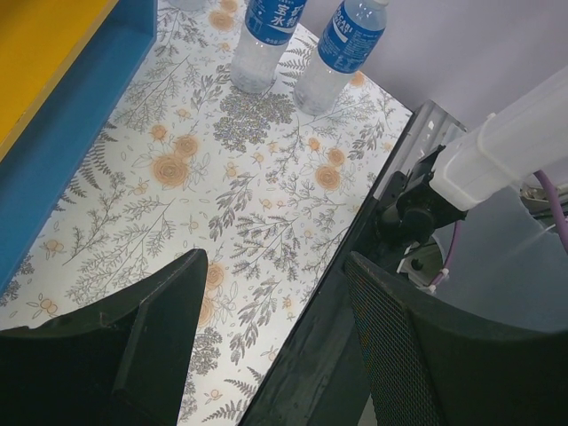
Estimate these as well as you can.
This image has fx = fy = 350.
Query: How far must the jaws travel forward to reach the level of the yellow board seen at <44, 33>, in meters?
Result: 0.218 m.
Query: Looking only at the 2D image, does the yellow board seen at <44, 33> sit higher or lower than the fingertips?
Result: Higher.
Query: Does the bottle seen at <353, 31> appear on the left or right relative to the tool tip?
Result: Right.
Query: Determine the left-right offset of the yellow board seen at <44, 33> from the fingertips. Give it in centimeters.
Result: Left 19.4 cm.
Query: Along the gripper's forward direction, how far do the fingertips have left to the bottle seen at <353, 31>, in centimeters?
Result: 34.2 cm.
